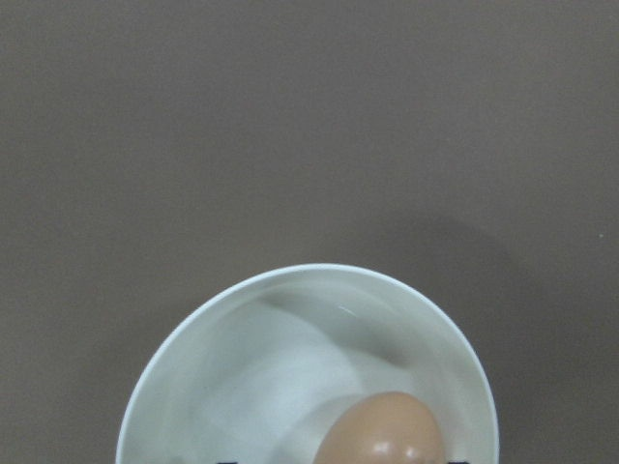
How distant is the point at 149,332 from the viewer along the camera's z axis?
0.567ft

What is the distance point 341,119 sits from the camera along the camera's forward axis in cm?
18.9

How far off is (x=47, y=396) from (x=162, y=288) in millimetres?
56

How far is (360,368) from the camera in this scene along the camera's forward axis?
18.3 cm

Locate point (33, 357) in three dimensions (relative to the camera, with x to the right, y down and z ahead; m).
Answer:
(-0.102, 0.045, 0.165)

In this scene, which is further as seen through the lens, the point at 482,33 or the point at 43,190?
the point at 482,33

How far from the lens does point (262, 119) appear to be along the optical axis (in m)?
0.183

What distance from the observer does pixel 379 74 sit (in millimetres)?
192

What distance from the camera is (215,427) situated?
0.172m

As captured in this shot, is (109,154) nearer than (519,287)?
Yes

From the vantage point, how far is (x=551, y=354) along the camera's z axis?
0.203 meters

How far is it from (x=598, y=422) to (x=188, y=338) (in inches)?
7.45

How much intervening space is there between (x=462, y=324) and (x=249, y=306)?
0.093 m

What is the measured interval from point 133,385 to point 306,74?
141 millimetres

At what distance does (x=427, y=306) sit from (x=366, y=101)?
0.090m

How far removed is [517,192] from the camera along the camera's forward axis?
202mm

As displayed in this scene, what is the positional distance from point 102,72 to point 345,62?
0.319 feet

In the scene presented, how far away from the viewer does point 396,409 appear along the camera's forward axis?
0.160 m

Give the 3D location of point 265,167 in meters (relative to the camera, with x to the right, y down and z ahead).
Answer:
(-0.018, -0.027, 0.183)

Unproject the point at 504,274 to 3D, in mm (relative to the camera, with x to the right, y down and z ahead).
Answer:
(86, 18, 200)

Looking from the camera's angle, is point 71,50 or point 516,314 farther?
point 516,314
